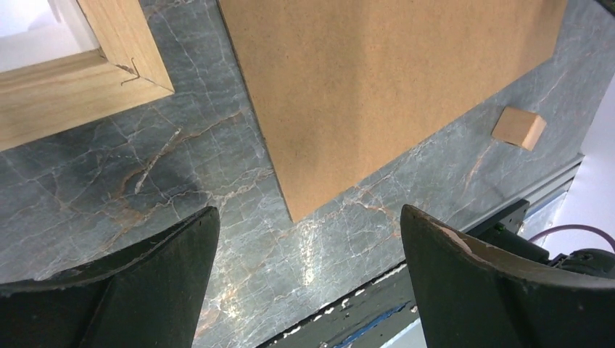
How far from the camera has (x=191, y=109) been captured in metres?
0.131

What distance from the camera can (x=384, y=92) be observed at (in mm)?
190

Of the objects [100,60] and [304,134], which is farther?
[304,134]

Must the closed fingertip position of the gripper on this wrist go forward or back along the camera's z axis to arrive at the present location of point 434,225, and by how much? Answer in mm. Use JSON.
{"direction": "back", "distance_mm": 36}

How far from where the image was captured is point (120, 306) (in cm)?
7.3

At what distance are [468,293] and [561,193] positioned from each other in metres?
0.620

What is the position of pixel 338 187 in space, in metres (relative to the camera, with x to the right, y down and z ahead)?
(0.017, 0.008, 0.202)

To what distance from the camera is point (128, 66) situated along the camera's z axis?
99mm

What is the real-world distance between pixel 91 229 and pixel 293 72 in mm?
110

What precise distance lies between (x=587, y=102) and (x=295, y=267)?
0.479 meters

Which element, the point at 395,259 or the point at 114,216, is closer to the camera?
the point at 114,216

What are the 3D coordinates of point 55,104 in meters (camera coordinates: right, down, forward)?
(-0.077, -0.021, 0.093)

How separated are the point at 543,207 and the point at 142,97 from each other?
1.990 feet

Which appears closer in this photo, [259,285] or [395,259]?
[259,285]

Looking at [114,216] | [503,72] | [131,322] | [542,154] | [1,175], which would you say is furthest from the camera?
[542,154]

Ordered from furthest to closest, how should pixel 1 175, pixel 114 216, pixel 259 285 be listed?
1. pixel 259 285
2. pixel 114 216
3. pixel 1 175

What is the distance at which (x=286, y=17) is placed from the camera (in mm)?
137

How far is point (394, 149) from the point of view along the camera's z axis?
22.0 centimetres

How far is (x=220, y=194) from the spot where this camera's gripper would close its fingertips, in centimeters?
4.5

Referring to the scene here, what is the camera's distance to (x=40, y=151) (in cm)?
10.7

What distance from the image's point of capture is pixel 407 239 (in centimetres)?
13.7

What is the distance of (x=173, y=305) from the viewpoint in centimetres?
10.0

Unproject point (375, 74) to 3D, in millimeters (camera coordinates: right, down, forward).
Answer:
(36, -58, 180)

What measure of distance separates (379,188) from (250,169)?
108 millimetres

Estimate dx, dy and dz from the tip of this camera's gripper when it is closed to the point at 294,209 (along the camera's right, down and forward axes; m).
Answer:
(-0.009, 0.002, 0.039)

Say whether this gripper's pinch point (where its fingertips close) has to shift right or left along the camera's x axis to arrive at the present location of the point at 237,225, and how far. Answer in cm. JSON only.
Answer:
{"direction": "left", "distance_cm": 3.9}

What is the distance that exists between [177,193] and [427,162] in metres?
0.192
